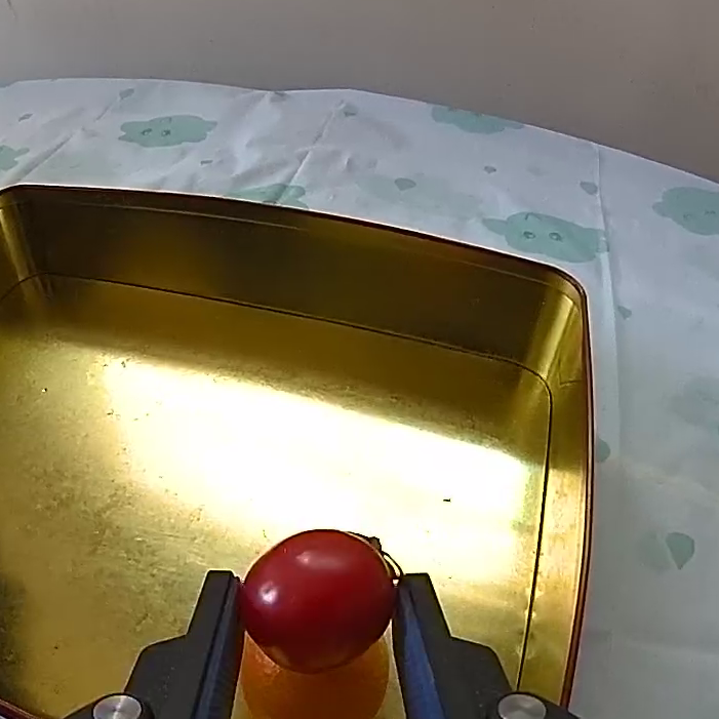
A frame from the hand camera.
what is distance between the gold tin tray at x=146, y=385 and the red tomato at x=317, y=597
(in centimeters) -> around 14.2 cm
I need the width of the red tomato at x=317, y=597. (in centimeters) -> around 2.8 cm
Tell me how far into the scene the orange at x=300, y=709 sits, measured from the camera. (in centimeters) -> around 13.2 cm
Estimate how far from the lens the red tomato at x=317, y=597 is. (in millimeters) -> around 107 mm
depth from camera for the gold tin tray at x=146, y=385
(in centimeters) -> around 22.6 cm
